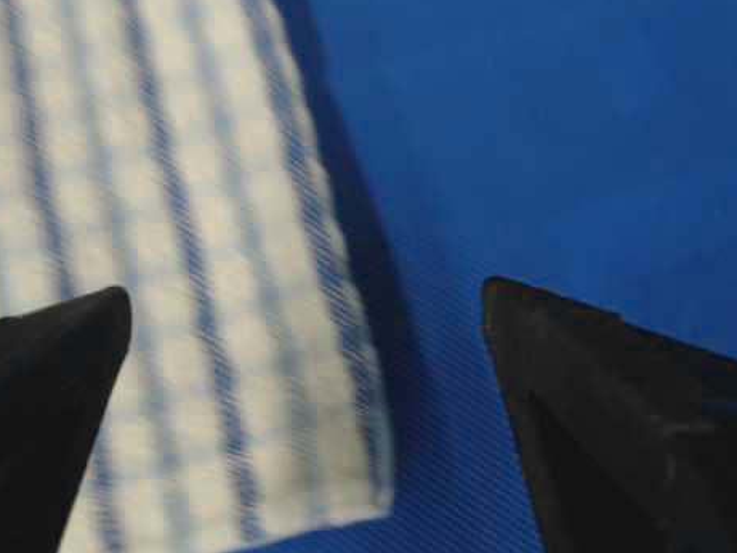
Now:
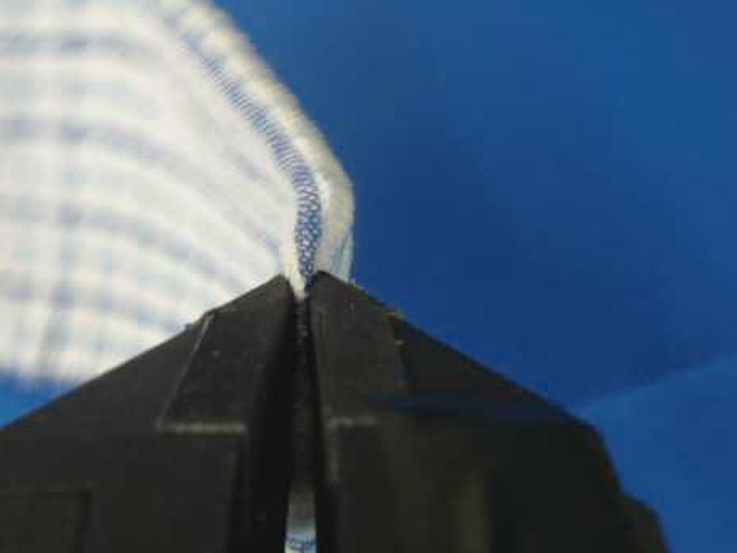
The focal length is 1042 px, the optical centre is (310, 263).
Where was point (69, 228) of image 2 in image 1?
out of view
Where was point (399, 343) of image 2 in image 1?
on the gripper
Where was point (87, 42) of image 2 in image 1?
out of view
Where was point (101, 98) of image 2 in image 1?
out of view
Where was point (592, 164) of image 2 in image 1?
out of view
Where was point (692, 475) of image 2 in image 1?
out of view
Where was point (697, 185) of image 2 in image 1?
out of view
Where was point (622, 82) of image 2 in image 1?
out of view
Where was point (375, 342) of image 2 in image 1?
on the gripper
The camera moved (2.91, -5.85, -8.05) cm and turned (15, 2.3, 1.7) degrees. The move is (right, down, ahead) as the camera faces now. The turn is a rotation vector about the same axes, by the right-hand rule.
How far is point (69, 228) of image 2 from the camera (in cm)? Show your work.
Match in image 1: out of view, so can't triangulate
Depth ≈ 35.0 cm
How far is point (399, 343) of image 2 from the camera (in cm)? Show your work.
Match in image 1: it moves with the camera, so can't triangulate
Depth ≈ 11.0 cm
